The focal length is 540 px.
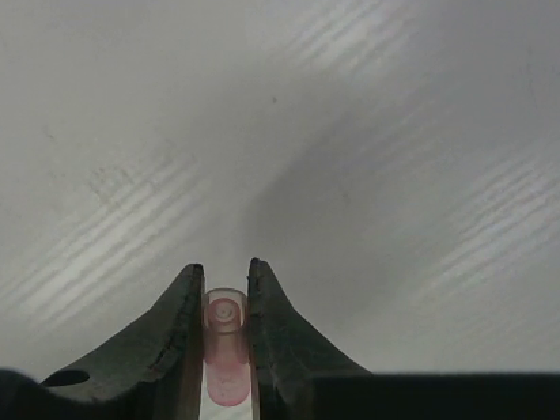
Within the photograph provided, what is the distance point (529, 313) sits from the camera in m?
0.192

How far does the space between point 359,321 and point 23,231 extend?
12.5cm

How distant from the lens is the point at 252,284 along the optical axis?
123 millimetres

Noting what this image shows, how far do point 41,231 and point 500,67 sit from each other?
167mm

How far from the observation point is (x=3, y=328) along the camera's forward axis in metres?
0.196

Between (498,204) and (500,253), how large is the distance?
0.017 metres

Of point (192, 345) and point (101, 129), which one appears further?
point (101, 129)

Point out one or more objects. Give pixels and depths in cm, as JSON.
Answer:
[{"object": "small pink pen cap", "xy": [226, 351], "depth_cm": 13.0}]

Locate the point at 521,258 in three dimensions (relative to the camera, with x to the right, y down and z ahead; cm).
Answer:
(8.2, 1.7, 18.9)

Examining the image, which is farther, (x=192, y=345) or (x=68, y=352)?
(x=68, y=352)

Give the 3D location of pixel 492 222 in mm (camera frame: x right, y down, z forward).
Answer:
(72, 4, 187)

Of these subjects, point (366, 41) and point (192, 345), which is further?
point (366, 41)

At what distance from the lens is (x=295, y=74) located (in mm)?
178

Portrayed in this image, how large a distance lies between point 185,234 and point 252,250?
24 millimetres

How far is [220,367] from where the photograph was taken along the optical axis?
0.133 metres

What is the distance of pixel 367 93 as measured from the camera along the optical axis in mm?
179

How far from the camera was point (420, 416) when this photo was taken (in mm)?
33

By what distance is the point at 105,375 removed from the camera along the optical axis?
73 millimetres
